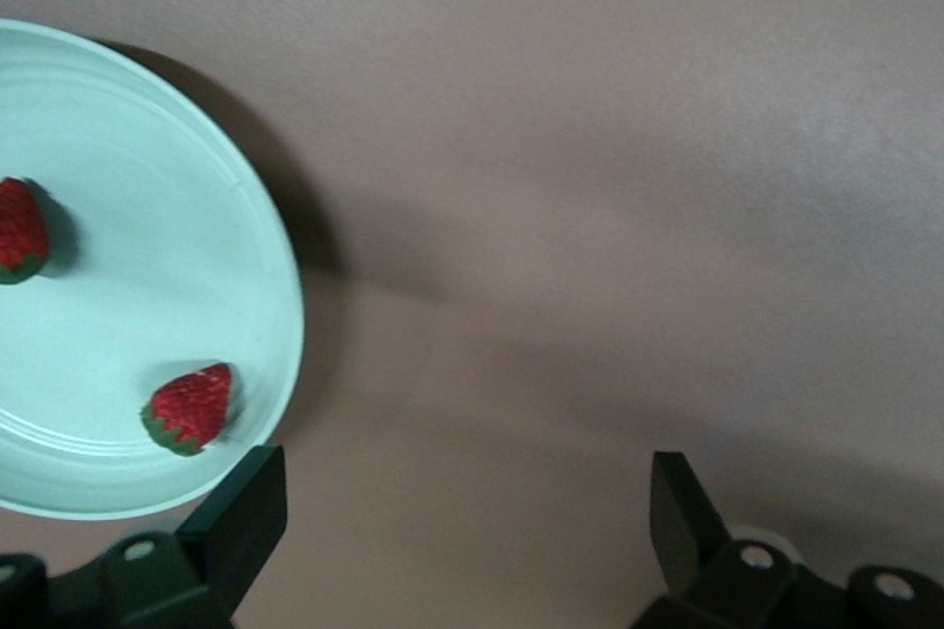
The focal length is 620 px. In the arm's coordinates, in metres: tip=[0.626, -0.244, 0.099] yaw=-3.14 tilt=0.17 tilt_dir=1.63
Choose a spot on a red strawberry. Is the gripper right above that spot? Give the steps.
Red strawberry: at (20, 247)
Going straight down, the gripper lands at: (481, 336)
Error right in the image: about -0.168 m
Error up in the image: about 0.047 m
Image right, in the arm's axes = (cos(yaw), sin(yaw)) = (cos(-3.14), sin(-3.14)) = (-1.000, -0.002)
Image up, in the arm's axes = (-sin(yaw), cos(yaw)) = (0.002, -1.000)
Move = error right * image right + error up * image up = -0.168 * (-1.000, -0.002) + 0.047 * (0.002, -1.000) = (0.168, -0.047) m
Target = tip + move = (0.626, -0.244) + (0.168, -0.047) = (0.794, -0.291) m
Distance to move = sqrt(0.168^2 + (-0.047)^2) = 0.174 m
Lined up (within 0.02 m)? 0.174 >= 0.02, so no
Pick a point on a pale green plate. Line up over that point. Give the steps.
Pale green plate: at (170, 276)
Going straight down, the gripper lands at: (481, 336)
Error right in the image: about -0.125 m
Error up in the image: about 0.029 m
Image right, in the arm's axes = (cos(yaw), sin(yaw)) = (cos(-3.14), sin(-3.14)) = (-1.000, -0.002)
Image up, in the arm's axes = (-sin(yaw), cos(yaw)) = (0.002, -1.000)
Move = error right * image right + error up * image up = -0.125 * (-1.000, -0.002) + 0.029 * (0.002, -1.000) = (0.125, -0.029) m
Target = tip + move = (0.626, -0.244) + (0.125, -0.029) = (0.751, -0.273) m
Distance to move = sqrt(0.125^2 + (-0.029)^2) = 0.128 m
Lined up before the move (within 0.02 m)? 0.128 >= 0.02, so no
